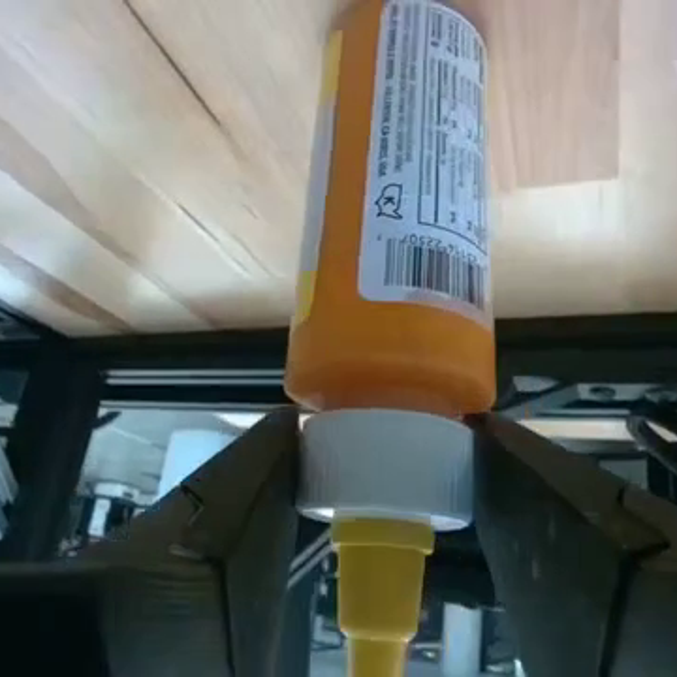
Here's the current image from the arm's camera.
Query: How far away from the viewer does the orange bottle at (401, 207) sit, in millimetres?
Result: 96 mm
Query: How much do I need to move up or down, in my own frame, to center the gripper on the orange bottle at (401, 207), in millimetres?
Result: up by 41 mm
